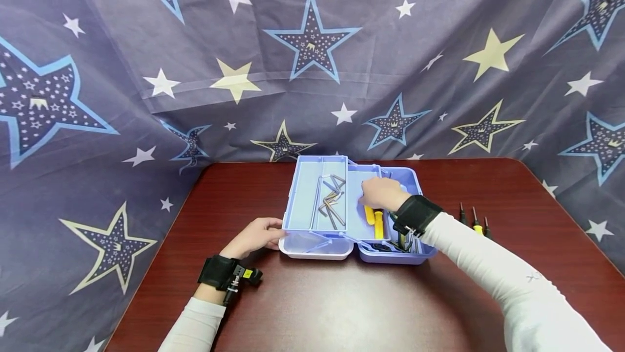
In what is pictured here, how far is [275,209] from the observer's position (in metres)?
0.64

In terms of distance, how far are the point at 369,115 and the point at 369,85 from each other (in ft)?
0.33

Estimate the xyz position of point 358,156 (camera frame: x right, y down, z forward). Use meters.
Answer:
(0.110, -0.070, 0.745)

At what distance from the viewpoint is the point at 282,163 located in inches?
30.52

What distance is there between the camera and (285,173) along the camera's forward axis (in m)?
0.75

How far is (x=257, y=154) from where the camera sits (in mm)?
748

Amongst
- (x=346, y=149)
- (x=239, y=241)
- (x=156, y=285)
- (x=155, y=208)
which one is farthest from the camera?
(x=346, y=149)

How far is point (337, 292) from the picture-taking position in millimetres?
485

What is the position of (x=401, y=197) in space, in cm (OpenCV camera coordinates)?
(13.7, 4.1, 42.0)

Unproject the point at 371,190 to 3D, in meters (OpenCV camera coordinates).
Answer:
(0.094, 0.031, 0.463)

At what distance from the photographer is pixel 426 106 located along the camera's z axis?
0.64m

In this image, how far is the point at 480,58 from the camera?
0.54 meters

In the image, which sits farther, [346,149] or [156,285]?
[346,149]

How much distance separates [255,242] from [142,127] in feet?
1.02

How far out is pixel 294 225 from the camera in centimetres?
47.5

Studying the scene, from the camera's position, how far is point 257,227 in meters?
0.49

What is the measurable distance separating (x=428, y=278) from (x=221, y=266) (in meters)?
0.41

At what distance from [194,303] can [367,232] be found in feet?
1.12

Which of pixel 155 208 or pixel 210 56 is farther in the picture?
pixel 155 208

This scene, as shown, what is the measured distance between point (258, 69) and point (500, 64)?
1.742 feet

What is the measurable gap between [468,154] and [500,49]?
0.34m

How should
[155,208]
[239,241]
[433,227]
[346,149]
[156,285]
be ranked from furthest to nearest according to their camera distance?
[346,149]
[155,208]
[156,285]
[239,241]
[433,227]

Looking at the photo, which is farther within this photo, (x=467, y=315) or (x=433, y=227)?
(x=467, y=315)
